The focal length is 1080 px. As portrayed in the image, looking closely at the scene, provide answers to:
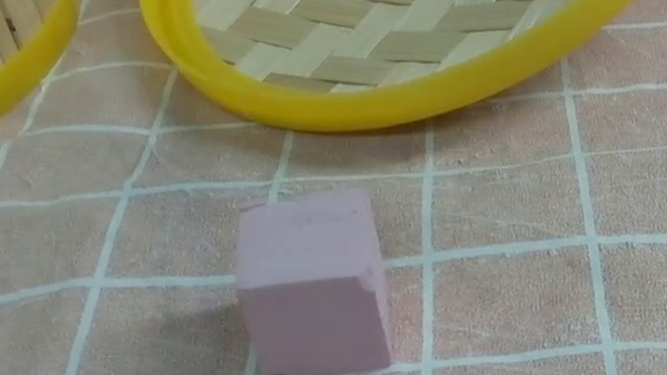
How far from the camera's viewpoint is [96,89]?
41.7cm

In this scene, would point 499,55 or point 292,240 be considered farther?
point 499,55

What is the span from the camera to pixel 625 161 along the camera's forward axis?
33.1cm

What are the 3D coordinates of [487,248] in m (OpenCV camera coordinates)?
(0.044, 0.018, 0.312)

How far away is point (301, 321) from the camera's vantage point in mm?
273

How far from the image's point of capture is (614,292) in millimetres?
289

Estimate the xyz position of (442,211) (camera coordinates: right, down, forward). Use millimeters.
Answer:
(33, 7, 327)

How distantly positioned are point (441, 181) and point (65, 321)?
4.63 inches

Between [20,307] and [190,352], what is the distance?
0.059 metres

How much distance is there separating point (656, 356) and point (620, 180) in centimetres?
7.2

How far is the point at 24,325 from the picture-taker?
32.3 cm

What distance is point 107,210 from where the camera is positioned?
0.358 metres

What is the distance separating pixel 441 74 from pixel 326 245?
0.093m

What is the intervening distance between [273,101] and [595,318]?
0.138 meters

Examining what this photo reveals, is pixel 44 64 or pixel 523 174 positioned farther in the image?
pixel 44 64

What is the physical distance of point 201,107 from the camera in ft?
1.300

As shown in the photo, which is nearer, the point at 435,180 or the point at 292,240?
the point at 292,240

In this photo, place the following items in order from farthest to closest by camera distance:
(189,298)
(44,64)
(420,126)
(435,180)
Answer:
(44,64)
(420,126)
(435,180)
(189,298)

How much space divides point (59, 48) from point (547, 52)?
0.200 metres

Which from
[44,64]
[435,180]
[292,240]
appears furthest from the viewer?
[44,64]

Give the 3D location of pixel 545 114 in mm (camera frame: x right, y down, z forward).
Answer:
(70, -25, 358)

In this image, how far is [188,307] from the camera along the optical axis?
31.7cm

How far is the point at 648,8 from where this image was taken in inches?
15.72
